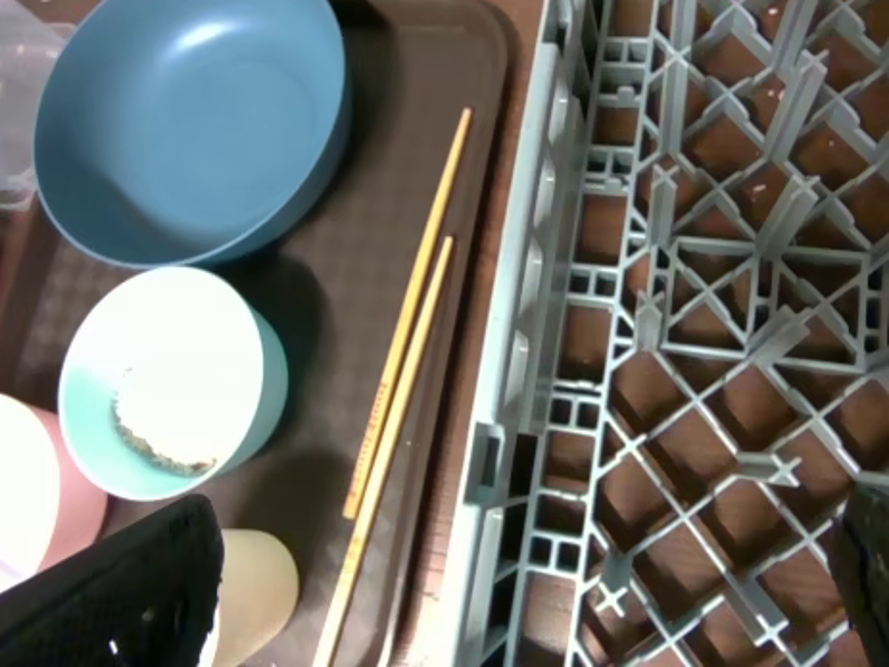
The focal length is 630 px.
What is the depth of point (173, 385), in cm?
35.2
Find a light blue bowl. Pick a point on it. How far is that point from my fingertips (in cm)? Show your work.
Where the fingertips would meet: pixel (515, 547), depth ~ 9.5 cm
Light blue bowl: pixel (173, 320), depth ~ 35.8 cm
Forward = object depth - fingertip depth = 35.8 - 9.5 = 26.3 cm
Right of the fingertips ~ -19.8 cm
Down from the fingertips ~ -3.4 cm
Straight-line distance = sqrt(forward**2 + right**2 + down**2) = sqrt(26.3**2 + (-19.8)**2 + (-3.4)**2) = 33.1 cm
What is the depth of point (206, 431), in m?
0.345
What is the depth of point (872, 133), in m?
0.317
